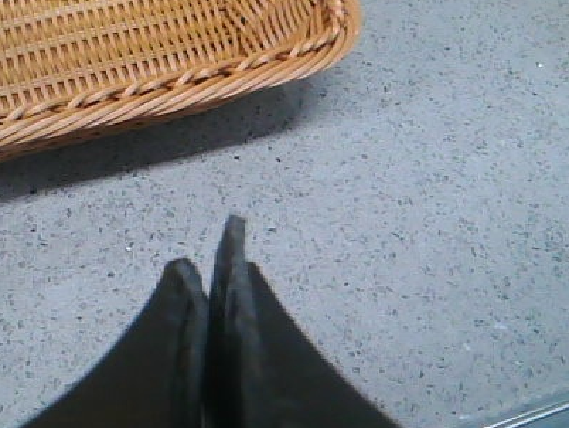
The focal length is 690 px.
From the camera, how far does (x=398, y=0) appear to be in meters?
0.391

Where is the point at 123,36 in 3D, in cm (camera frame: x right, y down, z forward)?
(-8.1, -8.9, 33.8)

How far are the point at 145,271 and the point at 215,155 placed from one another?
67 millimetres

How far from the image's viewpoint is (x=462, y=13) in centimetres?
39.2

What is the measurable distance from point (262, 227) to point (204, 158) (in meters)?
0.044

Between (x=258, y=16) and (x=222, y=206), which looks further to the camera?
(x=258, y=16)

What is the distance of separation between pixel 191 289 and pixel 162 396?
0.100 feet

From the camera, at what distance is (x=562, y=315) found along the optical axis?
311 millimetres

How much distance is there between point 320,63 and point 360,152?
7.3cm

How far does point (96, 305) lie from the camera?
0.938 ft

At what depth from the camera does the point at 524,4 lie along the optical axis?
1.311ft

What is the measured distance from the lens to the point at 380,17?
383 mm

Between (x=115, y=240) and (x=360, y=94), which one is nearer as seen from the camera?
(x=115, y=240)

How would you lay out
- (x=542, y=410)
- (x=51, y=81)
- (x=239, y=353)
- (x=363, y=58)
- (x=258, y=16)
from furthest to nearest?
(x=363, y=58), (x=258, y=16), (x=51, y=81), (x=542, y=410), (x=239, y=353)

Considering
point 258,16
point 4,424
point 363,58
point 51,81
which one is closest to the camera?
point 4,424

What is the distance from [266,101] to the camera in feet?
1.135

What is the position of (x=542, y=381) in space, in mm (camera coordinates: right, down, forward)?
(102, 66, 297)

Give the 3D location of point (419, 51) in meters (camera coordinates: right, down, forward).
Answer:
(0.072, -0.087, 0.374)

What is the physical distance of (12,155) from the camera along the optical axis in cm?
30.4

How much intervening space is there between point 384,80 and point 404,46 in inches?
1.09

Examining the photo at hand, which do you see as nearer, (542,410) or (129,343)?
(129,343)

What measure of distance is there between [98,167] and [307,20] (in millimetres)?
117

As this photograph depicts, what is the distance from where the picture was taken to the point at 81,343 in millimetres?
278
